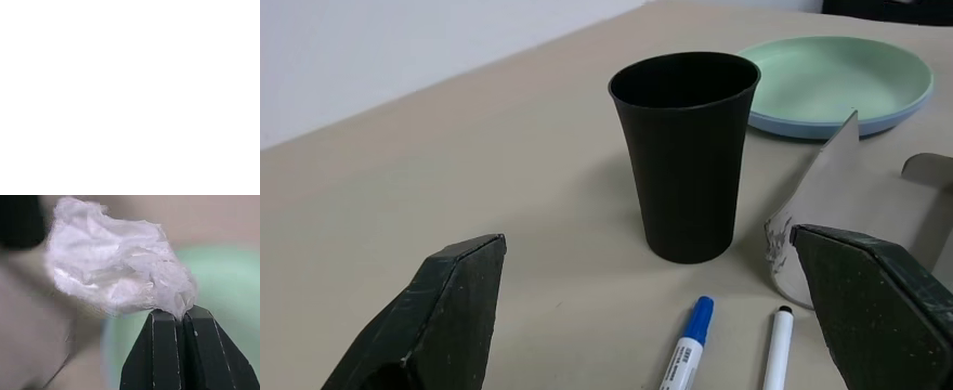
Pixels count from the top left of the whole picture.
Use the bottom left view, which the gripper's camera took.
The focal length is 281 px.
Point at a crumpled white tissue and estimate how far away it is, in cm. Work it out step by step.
Location: (118, 267)
Opposite edges: (47, 239), (196, 291)
Size in pixels = √((196 - 47)² + (291 - 239)²) = 158 px
True size ≈ 6.3 cm
Depth = focal length × true size / size in pixels = 281 × 6.3 / 158 = 11.2 cm
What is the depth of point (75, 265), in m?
0.108
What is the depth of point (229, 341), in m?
0.075
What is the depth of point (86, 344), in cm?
21.1
